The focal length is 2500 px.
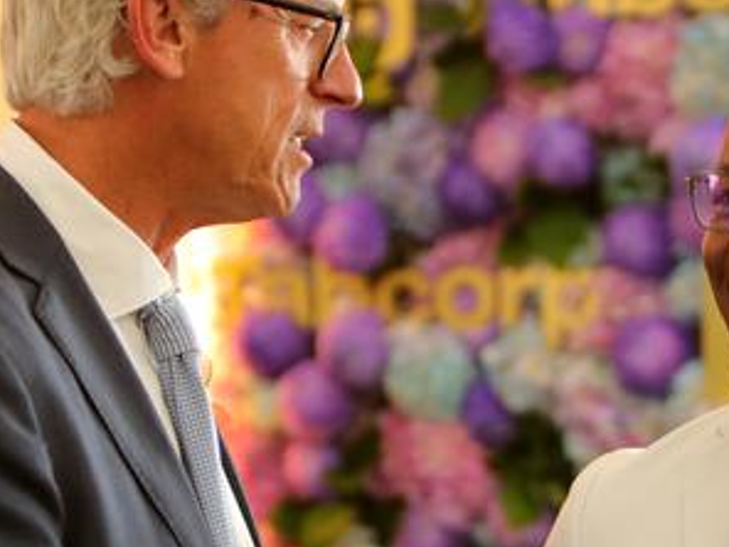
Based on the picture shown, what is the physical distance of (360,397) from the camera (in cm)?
434

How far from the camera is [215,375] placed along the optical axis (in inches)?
173

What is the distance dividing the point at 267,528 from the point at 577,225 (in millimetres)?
756

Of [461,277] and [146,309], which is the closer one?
[146,309]

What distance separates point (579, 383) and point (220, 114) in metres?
2.02

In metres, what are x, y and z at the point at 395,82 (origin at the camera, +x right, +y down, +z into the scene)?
(0.05, -0.33, 4.33)

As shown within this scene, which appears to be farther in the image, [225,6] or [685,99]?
[685,99]

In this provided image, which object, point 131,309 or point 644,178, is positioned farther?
point 644,178

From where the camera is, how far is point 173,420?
7.44 ft

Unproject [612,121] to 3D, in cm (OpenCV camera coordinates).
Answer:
(42, -25, 421)

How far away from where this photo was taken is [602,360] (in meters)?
4.19

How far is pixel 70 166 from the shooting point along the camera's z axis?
2.25 meters

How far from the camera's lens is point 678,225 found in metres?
4.16

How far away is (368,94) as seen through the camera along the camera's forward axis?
4.35 meters

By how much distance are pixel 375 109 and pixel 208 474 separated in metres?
2.14

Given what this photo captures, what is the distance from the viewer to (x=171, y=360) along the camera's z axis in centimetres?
228

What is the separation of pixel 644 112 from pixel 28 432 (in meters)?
2.36

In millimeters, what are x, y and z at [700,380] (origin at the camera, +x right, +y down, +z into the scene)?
(559, 178, 4139)

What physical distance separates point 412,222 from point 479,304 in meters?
0.19

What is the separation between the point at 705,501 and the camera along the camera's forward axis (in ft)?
8.71

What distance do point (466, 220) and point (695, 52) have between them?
48 cm
